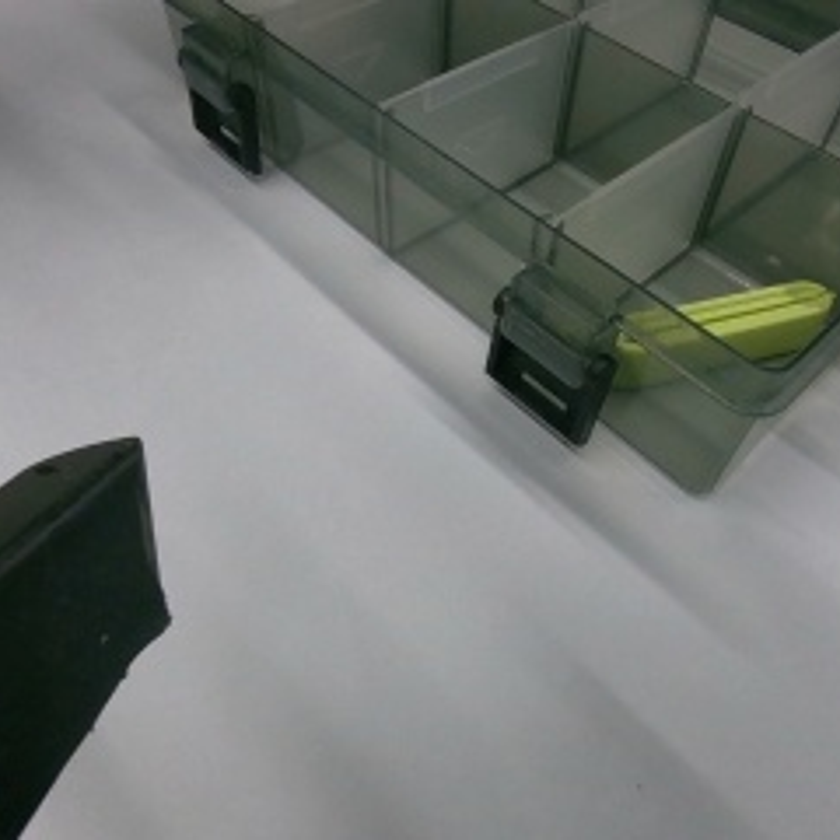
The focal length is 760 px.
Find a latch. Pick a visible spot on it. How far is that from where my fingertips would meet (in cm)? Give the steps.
Where the fingertips would meet: pixel (517, 463), depth ≈ 11.2 cm
Latch: pixel (554, 362), depth ≈ 14.5 cm
Forward = object depth − fingertip depth = 14.5 − 11.2 = 3.3 cm
Right of the fingertips ≈ 1.0 cm
Down from the fingertips ≈ -1.7 cm
Total distance = √(forward² + right² + down²) = √(3.3² + 1.0² + (-1.7)²) = 3.8 cm
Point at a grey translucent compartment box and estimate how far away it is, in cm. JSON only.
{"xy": [771, 134], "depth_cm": 16.5}
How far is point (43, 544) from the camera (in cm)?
6.6
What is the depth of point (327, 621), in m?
0.14
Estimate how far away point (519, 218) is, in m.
0.14
